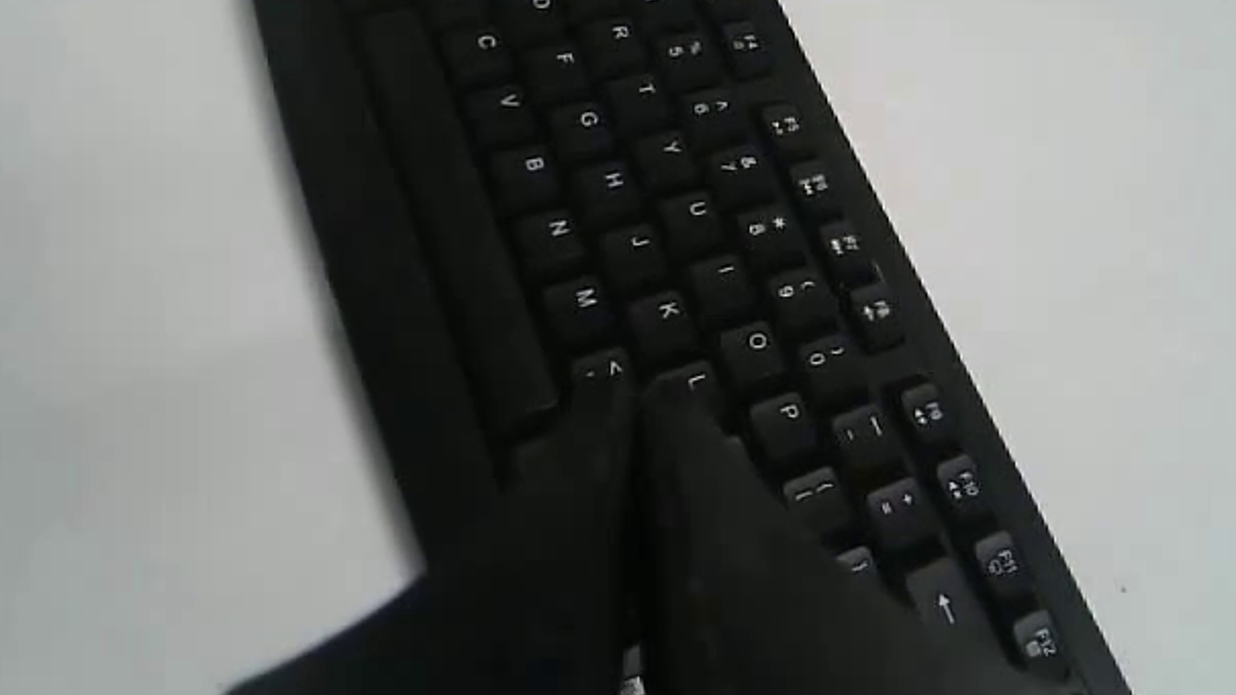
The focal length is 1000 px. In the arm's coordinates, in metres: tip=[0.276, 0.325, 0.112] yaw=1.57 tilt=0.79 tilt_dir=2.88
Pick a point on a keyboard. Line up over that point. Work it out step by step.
Keyboard: pixel (575, 162)
Where the gripper would land: (480, 579)
Error right in the image ≈ 0.016 m
Error up in the image ≈ 0.102 m
Image right, in the arm's axes = (cos(yaw), sin(yaw)) = (cos(1.57), sin(1.57)) = (0.001, 1.000)
Image up, in the arm's axes = (-sin(yaw), cos(yaw)) = (-1.000, 0.001)
Move = error right × image right + error up × image up = 0.016 × (0.001, 1.000) + 0.102 × (-1.000, 0.001) = (-0.102, 0.016) m
New position = tip + move = (0.276, 0.325) + (-0.102, 0.016) = (0.174, 0.341) m
Length of the move = √((-0.102)² + 0.016²) = 0.103 m
Lined up before the move (within 0.02 m)? 0.103 ≥ 0.02, so no
